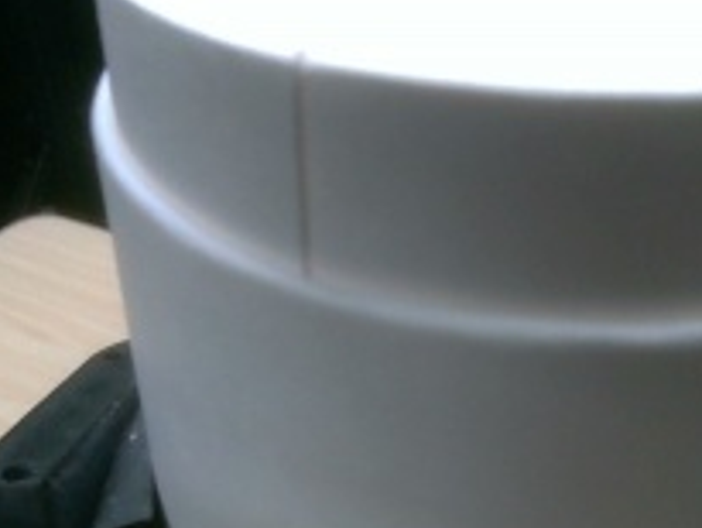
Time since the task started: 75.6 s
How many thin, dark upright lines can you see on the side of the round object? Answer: There is one thin, dark upright line.
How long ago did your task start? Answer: Your task started 75.6 s ago.
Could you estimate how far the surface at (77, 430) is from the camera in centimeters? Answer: 7.3
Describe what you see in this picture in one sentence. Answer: A blurry close-up of a pale, round, cup-like container with a raised ridge around it, with a light wood-look surface behind it.
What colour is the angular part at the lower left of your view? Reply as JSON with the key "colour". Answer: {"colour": "black"}
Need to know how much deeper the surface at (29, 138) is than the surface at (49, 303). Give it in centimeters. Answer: 84.0
